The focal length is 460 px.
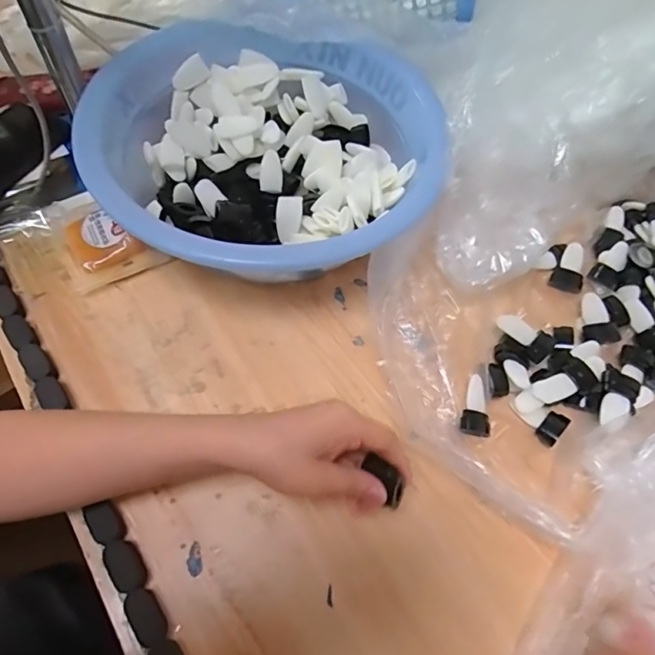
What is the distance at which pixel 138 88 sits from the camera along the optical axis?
0.472 metres

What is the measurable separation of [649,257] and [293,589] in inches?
18.78

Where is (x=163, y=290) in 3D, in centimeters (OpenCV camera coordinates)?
(-16.6, -3.8, 46.3)

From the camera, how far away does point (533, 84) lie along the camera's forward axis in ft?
1.641

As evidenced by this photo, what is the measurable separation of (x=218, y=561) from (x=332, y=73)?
1.723 ft

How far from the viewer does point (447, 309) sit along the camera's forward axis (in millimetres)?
445

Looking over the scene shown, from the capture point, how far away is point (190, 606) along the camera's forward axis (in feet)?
1.090

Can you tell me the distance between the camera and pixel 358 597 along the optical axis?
343mm

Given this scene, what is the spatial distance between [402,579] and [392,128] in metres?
0.447

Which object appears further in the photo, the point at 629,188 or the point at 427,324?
the point at 629,188

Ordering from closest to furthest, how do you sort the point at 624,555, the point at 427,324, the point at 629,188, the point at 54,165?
the point at 624,555 → the point at 427,324 → the point at 54,165 → the point at 629,188

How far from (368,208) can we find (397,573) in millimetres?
323

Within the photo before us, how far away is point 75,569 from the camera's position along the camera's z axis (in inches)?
18.13

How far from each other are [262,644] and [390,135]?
1.640ft

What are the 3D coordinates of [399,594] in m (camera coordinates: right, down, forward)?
(0.054, 0.199, 0.344)

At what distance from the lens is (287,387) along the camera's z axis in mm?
425

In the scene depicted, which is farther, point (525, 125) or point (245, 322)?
point (525, 125)

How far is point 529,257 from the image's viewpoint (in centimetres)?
43.9

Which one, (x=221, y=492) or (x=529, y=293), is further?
(x=529, y=293)

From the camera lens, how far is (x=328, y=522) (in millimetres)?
365

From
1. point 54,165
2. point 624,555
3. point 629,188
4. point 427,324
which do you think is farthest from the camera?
point 629,188

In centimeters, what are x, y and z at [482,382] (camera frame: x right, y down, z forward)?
(14.1, 5.0, 42.1)

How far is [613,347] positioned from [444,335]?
0.178 metres
